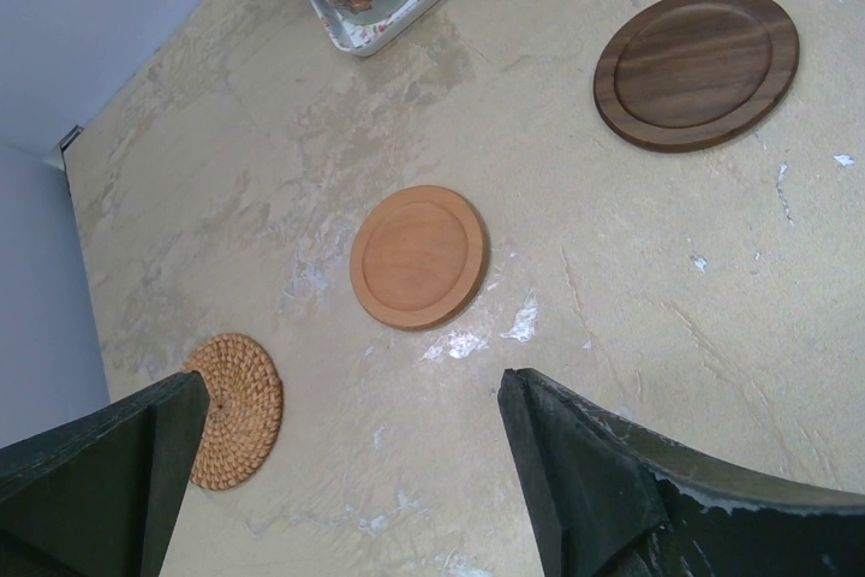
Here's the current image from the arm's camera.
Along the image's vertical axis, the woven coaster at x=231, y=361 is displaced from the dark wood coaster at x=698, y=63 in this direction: down.
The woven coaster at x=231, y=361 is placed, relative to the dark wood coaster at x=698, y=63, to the left in this shot.
